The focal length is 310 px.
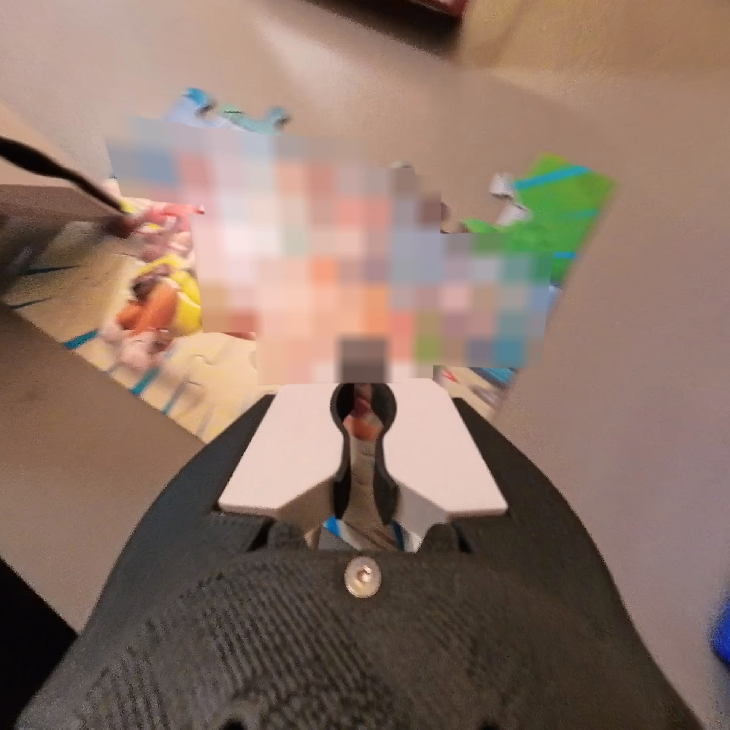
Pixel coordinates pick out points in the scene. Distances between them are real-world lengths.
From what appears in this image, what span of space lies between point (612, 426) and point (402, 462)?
4.92 inches

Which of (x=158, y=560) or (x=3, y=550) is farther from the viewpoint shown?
(x=3, y=550)

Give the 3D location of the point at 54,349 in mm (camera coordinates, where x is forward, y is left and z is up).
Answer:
(167, 169, 8)

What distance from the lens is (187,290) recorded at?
0.170 meters

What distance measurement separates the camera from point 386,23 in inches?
8.13

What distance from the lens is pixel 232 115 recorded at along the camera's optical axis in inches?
7.74

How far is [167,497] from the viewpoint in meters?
0.066

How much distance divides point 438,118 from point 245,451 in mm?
218

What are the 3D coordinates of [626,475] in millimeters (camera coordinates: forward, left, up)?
(136, -116, -49)

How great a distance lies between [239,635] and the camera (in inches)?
1.71

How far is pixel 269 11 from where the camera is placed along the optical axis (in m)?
0.215

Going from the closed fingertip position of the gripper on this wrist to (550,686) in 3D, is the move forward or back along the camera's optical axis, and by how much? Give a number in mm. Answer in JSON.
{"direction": "back", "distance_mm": 113}

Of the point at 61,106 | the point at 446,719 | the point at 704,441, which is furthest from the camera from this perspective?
the point at 61,106

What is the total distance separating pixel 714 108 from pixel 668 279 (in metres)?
0.115

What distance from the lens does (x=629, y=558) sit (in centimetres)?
12.9

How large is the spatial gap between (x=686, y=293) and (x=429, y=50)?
211 millimetres

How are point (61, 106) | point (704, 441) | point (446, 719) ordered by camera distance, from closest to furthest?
point (446, 719) → point (704, 441) → point (61, 106)

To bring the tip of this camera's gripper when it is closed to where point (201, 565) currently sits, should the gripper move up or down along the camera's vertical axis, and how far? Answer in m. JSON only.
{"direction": "down", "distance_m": 0.050}

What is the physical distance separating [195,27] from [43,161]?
0.514 ft

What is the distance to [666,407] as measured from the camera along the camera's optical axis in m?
0.142

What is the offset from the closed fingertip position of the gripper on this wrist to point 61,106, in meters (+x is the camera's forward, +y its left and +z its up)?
(0.054, 0.205, 0.160)

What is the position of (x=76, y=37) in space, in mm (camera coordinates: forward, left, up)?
(221, 209, 237)

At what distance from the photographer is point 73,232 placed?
0.602ft

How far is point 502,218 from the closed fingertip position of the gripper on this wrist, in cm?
10.2

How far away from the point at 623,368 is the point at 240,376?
189 mm

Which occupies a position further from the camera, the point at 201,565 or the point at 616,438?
the point at 616,438

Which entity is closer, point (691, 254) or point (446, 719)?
point (446, 719)
